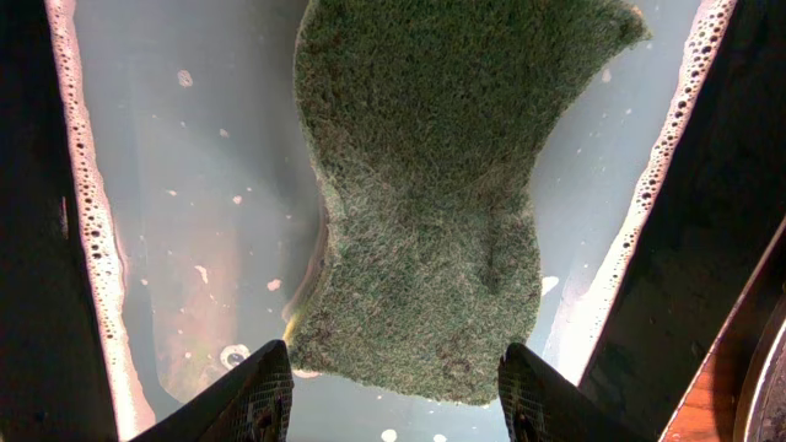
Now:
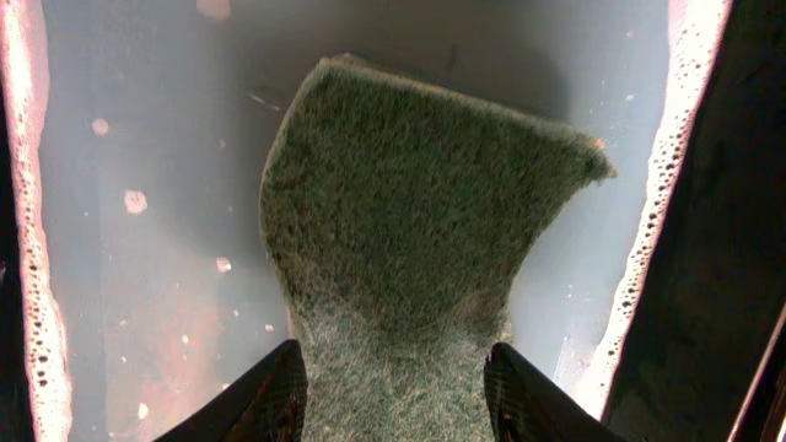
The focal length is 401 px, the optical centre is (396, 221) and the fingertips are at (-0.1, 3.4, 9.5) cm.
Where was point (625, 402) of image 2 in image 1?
[635, 290]
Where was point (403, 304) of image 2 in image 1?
[432, 170]
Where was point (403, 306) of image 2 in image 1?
[431, 172]
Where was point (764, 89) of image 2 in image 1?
out of view
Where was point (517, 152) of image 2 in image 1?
[551, 14]
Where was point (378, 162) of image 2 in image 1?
[411, 22]
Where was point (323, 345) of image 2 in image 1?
[353, 218]
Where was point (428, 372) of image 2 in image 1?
[452, 241]
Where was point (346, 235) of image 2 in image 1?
[378, 101]
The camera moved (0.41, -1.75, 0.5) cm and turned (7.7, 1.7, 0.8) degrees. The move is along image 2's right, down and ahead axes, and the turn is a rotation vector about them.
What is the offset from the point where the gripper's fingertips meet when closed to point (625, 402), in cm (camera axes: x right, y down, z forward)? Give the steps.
In image 1: (635, 290)
Lens distortion: small
Without the rotation = (635, 290) rotated by (-7.7, -1.7, -0.8) degrees = (628, 342)
Parallax in y = 342 − 402 = -60 px
Pixels from centre = 342 − 221 = 121 px
Depth = (focal length × move down − pixels from centre × move ahead) / parallax = (401 × (-1.75) − 121 × 0.5) / (-60) = (-701.75 − 60.5) / (-60) = -762.25 / (-60) = 12.7 cm
Right of the camera ≈ 7.4 cm
Down from the camera ≈ 5.8 cm
From the fingertips = (right, down, depth) − fingertips = (7.4, 5.8, 12.7) − (-0.1, 3.4, 9.5) = (7.5, 2.4, 3.2) cm
Between the fingers? no
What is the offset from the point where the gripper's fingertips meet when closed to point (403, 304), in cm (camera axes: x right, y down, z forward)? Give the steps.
In image 1: (432, 170)
Lens distortion: small
Without the rotation = (432, 170) rotated by (-7.7, -1.7, -0.8) degrees = (419, 224)
Parallax in y = 224 − 304 = -80 px
Pixels from centre = 224 − 221 = 3 px
Depth = (focal length × move down − pixels from centre × move ahead) / parallax = (401 × (-1.75) − 3 × 0.5) / (-80) = (-701.75 − 1.5) / (-80) = -703.25 / (-80) = 8.8 cm
Right of the camera = (x − centre x) × depth / focal length = (403 − 396) × 8.8 / 401 = 0.2 cm
Down from the camera = (y − centre y) × depth / focal length = (304 − 221) × 8.8 / 401 = 1.8 cm
From the fingertips = (right, down, depth) − fingertips = (0.2, 1.8, 8.8) − (-0.1, 3.4, 9.5) = (0.3, -1.6, -0.7) cm
Between the fingers? maybe
